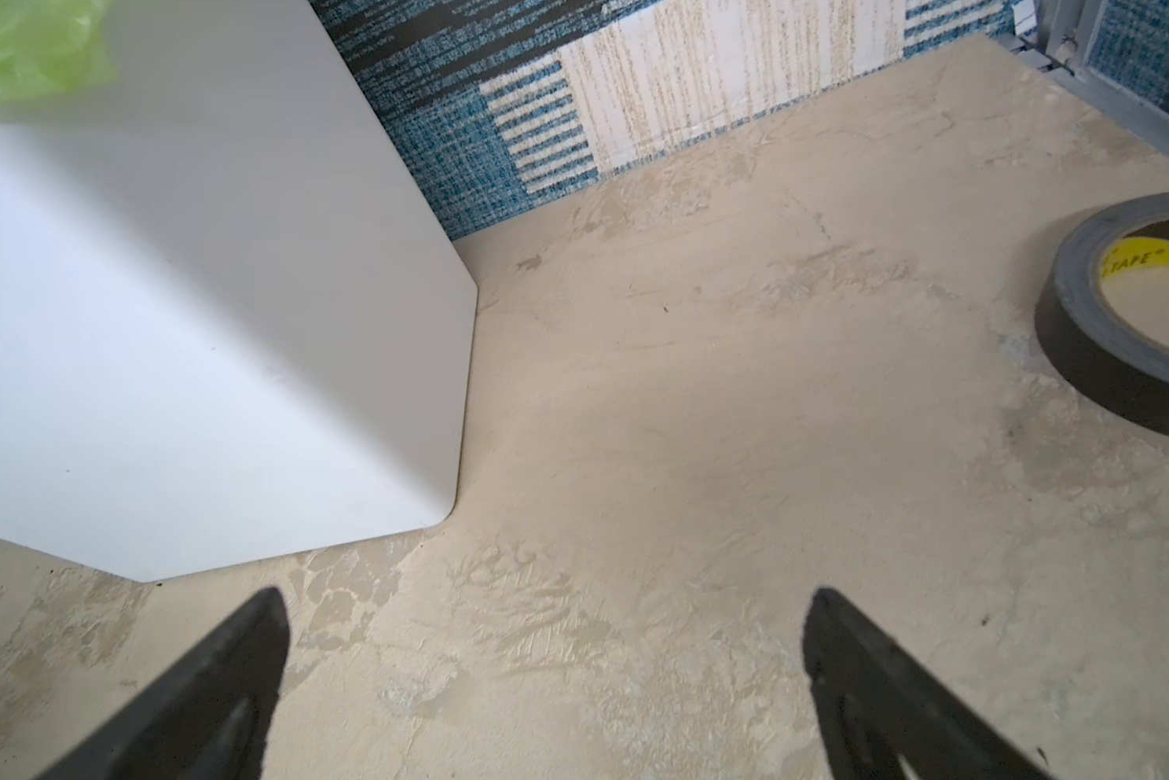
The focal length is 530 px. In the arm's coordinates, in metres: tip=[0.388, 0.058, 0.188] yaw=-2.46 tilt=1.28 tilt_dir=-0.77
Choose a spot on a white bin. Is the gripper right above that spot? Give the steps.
White bin: at (140, 296)
Spot straight below the gripper: (712, 775)
Offset right in the image ≈ -0.126 m
Offset up in the image ≈ 0.100 m
Image right, in the arm's axes = (cos(yaw), sin(yaw)) = (cos(-2.46), sin(-2.46)) = (-0.777, -0.630)
Image up, in the arm's axes = (-sin(yaw), cos(yaw)) = (0.630, -0.777)
Move = offset right · image right + offset up · image up = -0.126 · (-0.777, -0.630) + 0.100 · (0.630, -0.777) = (0.161, 0.002) m
Target = tip + move = (0.388, 0.058) + (0.161, 0.002) = (0.549, 0.060) m
Distance to move = √(0.161² + 0.002²) = 0.161 m
Lined up (within 0.02 m)? 0.161 ≥ 0.02, so no
